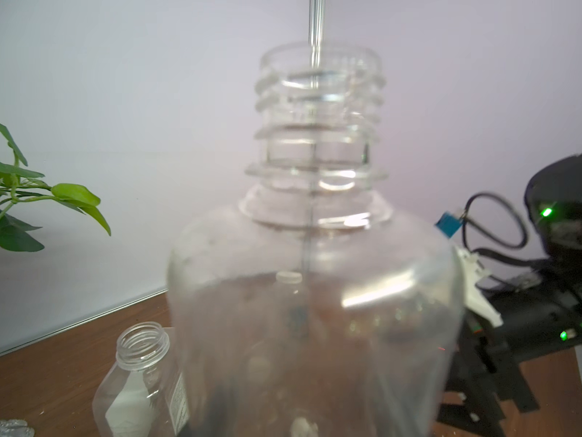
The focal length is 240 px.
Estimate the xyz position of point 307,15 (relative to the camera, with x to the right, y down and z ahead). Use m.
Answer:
(0.047, -0.508, 0.698)

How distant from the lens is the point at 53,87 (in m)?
0.417

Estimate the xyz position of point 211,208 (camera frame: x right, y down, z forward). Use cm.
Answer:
(-20.3, -2.1, 63.8)

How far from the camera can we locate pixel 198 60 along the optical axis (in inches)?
21.47

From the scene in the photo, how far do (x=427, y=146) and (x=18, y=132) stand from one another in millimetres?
767

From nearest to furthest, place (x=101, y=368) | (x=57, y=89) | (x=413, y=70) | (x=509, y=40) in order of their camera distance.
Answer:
1. (x=101, y=368)
2. (x=57, y=89)
3. (x=509, y=40)
4. (x=413, y=70)

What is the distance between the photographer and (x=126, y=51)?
18.35 inches

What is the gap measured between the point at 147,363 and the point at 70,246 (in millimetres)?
395

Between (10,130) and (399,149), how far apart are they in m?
0.742

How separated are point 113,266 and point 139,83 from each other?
347 millimetres

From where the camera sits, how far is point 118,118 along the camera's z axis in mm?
477

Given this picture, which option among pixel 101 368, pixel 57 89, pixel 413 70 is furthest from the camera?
pixel 413 70

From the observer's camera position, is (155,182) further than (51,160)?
Yes

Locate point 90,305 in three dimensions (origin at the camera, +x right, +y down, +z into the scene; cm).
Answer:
(-41.6, 17.0, 50.4)

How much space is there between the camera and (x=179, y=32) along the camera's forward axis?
20.19 inches

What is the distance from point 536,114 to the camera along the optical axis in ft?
1.484

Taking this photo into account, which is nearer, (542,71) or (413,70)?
(542,71)

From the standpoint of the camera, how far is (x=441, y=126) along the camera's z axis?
0.555m

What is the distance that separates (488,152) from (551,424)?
440mm

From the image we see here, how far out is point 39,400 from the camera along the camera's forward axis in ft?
1.036

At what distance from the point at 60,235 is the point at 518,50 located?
890 millimetres

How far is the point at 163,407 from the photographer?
206 millimetres

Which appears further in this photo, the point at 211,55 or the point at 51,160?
the point at 211,55
